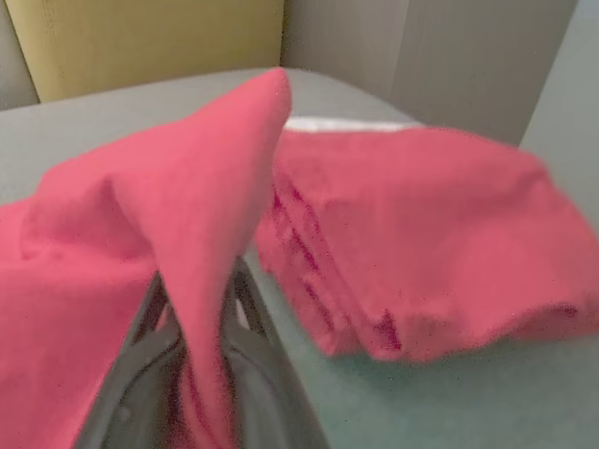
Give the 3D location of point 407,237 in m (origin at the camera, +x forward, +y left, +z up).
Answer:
(0.213, -0.044, -0.006)

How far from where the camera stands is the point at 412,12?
0.469 m

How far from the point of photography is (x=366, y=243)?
20.6 centimetres

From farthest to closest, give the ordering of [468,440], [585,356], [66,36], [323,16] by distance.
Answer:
[323,16], [66,36], [585,356], [468,440]

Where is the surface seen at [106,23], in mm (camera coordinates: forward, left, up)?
(474, 202, 214)

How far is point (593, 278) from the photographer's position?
20.8cm

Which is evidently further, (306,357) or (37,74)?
(37,74)

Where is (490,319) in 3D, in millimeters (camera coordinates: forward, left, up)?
(189, -68, -35)

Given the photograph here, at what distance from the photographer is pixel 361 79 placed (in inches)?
21.30

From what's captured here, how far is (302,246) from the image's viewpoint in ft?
0.679

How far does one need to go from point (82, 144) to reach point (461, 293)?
0.261 meters

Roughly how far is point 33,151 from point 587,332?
0.332 metres

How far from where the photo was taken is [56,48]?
1.570 ft

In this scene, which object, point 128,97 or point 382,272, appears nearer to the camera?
point 382,272

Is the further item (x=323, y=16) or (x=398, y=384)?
(x=323, y=16)

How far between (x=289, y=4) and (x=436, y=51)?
19.6 cm

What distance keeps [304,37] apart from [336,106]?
0.688 feet

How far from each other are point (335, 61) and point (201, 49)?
0.155 metres

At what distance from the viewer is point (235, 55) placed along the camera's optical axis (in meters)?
0.583

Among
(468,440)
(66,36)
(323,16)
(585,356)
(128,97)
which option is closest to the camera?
(468,440)

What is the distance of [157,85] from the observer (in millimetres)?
444

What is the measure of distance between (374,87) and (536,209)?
323mm

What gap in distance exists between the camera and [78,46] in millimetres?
479
